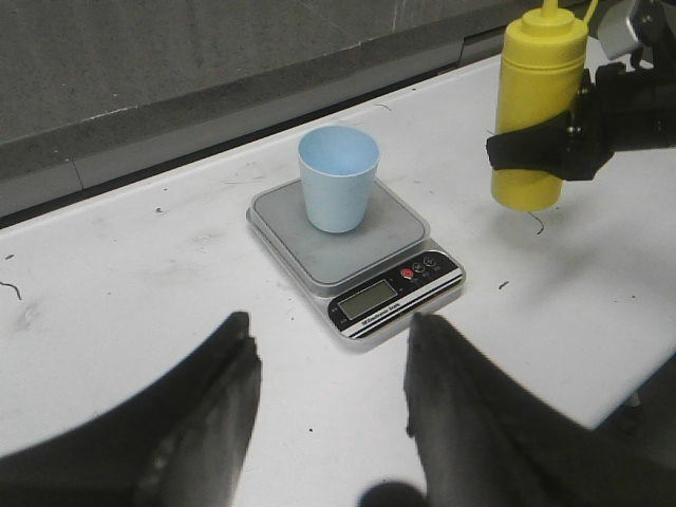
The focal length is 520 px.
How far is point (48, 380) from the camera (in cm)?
42.4
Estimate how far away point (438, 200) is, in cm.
60.6
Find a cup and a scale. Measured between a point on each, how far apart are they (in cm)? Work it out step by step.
Cup: pixel (339, 155), depth ≈ 50.1 cm
Scale: pixel (381, 271), depth ≈ 49.0 cm
Difference across the image ≈ 11.9 cm
Depth difference = 50.1 − 49.0 = 1.1 cm
Straight-line distance = √(difference across the image² + depth difference²) = √(11.9² + 1.1²) = 12.0 cm
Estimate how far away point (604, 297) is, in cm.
51.1
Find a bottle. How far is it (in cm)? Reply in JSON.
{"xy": [545, 42], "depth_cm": 37.9}
